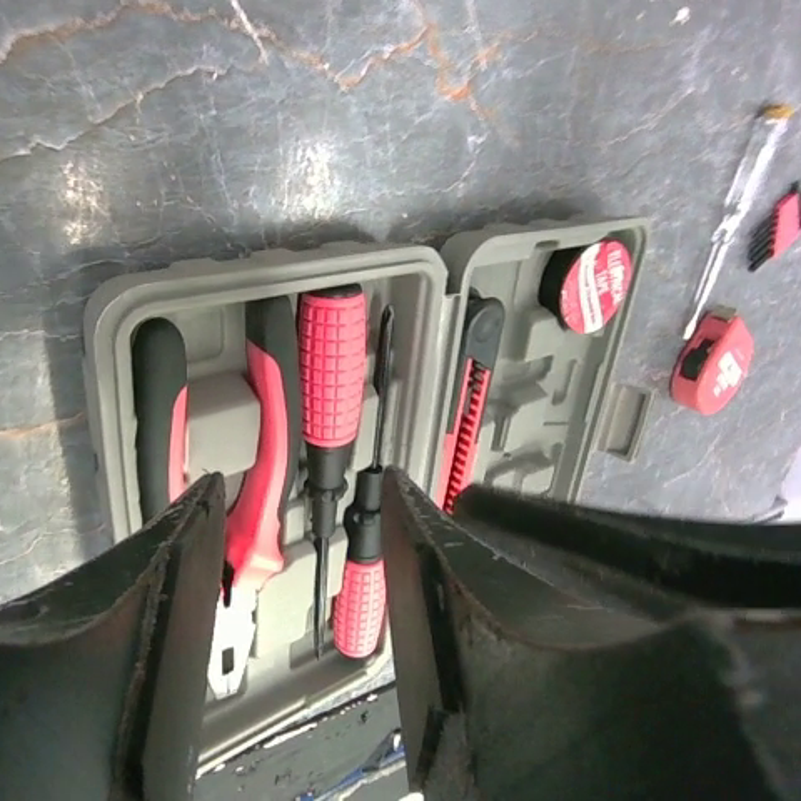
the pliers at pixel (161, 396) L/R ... left
